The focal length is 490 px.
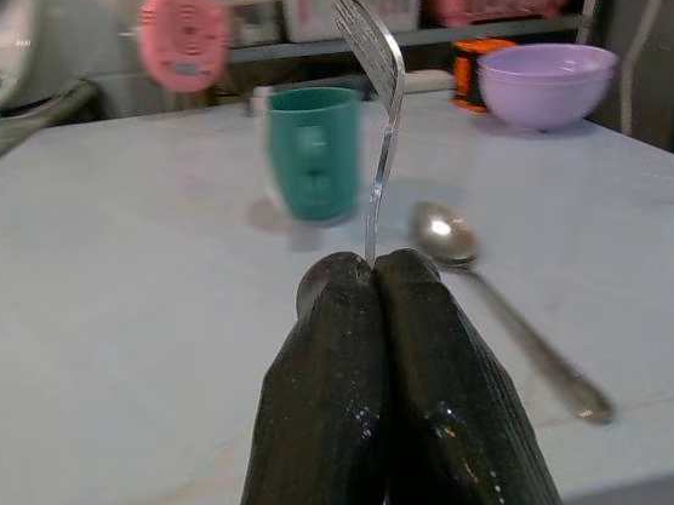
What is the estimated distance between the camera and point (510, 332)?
0.265m

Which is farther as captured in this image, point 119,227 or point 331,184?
point 119,227

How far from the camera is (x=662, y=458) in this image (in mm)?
198

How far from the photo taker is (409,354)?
6.5 centimetres

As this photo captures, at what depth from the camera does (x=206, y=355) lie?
26.8 cm

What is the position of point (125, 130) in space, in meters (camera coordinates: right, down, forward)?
(-0.321, -0.185, 0.730)

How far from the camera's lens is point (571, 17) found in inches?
32.49

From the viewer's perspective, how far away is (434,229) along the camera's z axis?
0.327 meters

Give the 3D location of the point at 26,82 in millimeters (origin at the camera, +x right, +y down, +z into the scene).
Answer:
(-548, -299, 842)

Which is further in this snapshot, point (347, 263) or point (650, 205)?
point (650, 205)

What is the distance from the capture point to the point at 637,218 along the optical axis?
372 mm

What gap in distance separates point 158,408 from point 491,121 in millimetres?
531

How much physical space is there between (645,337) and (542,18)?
2.458 ft

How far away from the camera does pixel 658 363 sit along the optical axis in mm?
241

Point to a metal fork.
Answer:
(378, 89)

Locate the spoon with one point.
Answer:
[495, 299]

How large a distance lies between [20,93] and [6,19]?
0.129 metres

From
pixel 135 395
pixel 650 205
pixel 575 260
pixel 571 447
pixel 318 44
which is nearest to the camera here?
pixel 571 447

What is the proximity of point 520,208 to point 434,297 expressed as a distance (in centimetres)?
35.3
